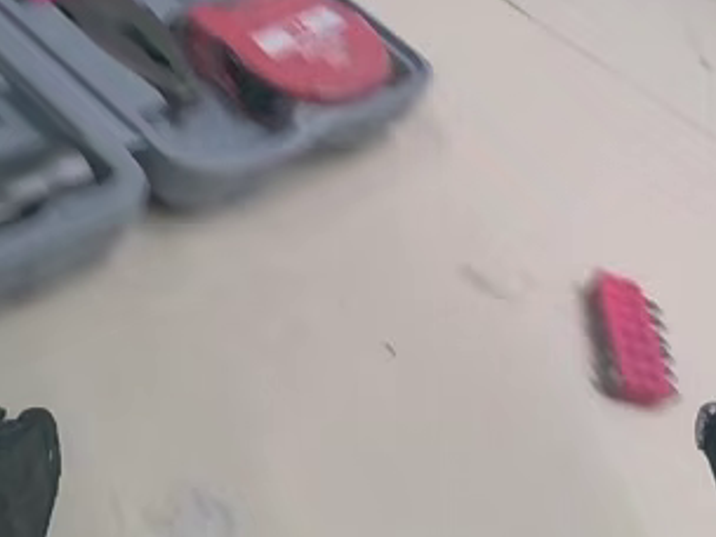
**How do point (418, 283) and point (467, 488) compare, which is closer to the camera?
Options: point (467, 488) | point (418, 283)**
point (467, 488)

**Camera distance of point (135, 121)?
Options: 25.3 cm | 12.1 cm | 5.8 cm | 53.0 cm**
25.3 cm

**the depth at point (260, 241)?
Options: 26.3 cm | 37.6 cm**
26.3 cm

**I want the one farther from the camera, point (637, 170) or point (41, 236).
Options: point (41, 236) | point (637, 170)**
point (637, 170)

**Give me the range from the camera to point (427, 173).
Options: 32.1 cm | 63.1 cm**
32.1 cm

